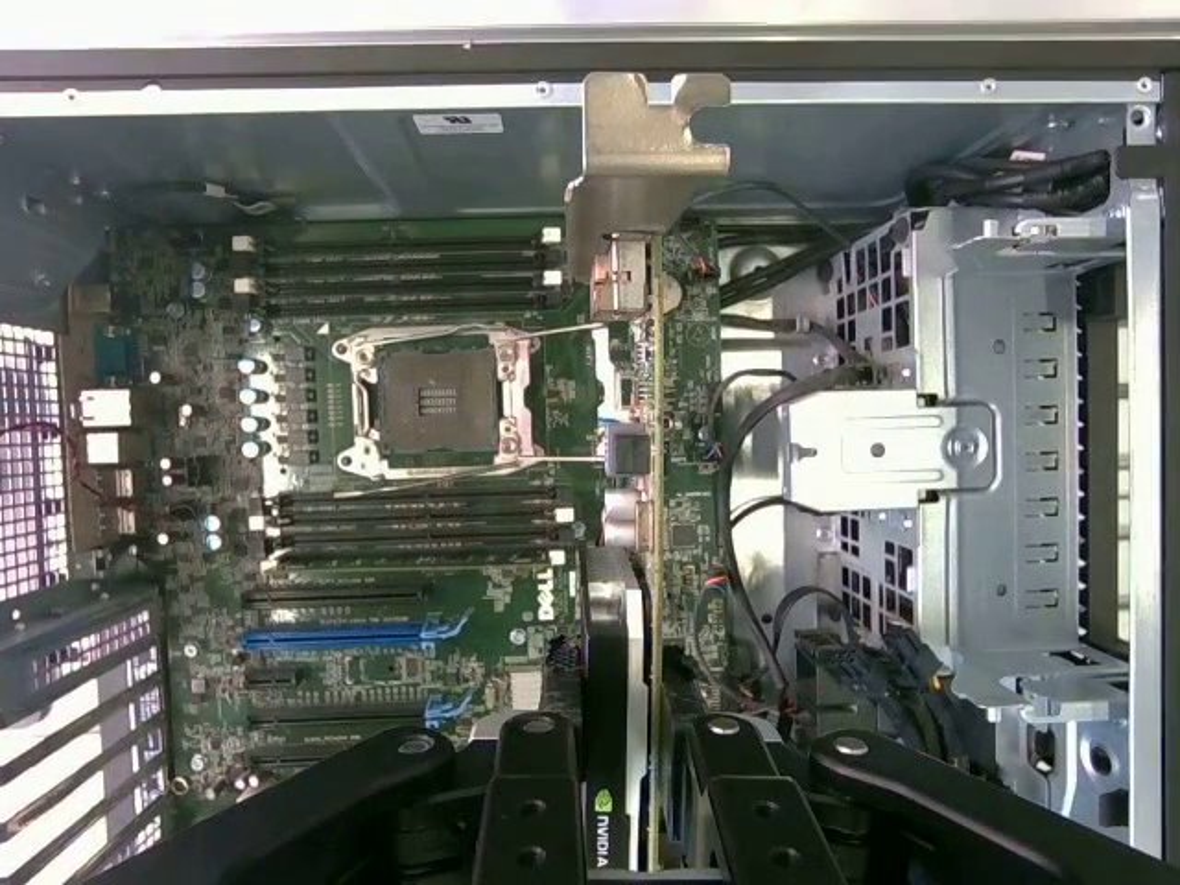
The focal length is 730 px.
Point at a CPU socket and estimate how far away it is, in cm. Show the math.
Position in the image: (424, 401)
Opposite edges: (352, 404), (522, 398)
Apparent size = √((522 − 352)² + (404 − 398)²) = 170 px
True size ≈ 8.5 cm
Depth = focal length × true size ÷ apparent size = 730 × 8.5 ÷ 170 = 36.5 cm
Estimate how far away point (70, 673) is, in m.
0.29
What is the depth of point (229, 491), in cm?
36.3
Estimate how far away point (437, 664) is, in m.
0.37
